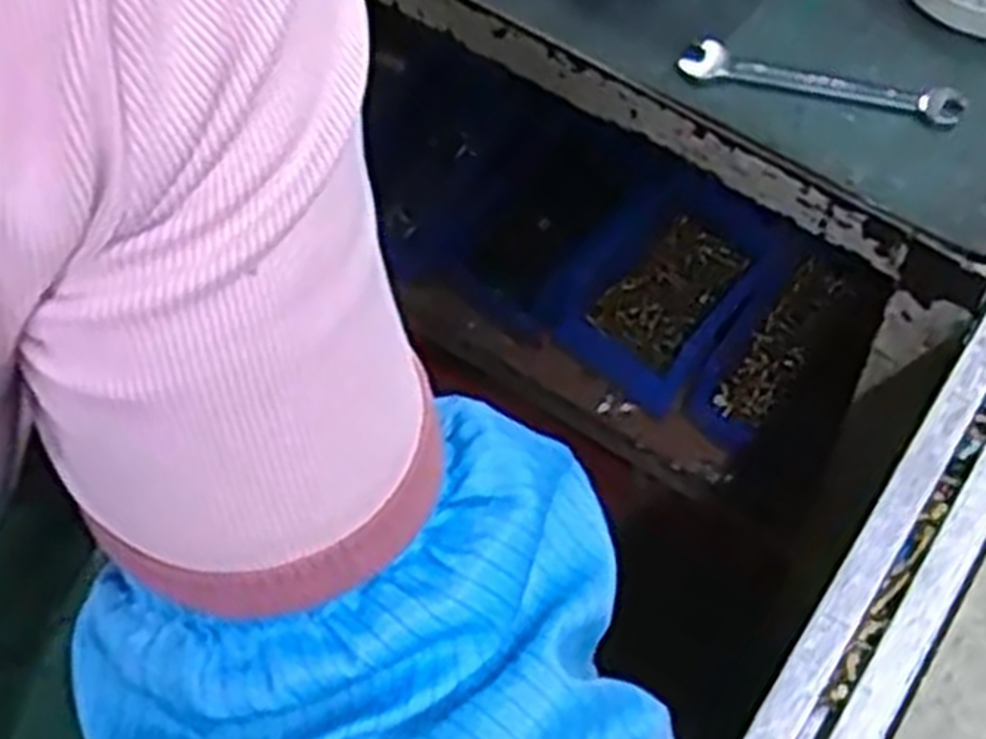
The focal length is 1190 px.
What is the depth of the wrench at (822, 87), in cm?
51.9
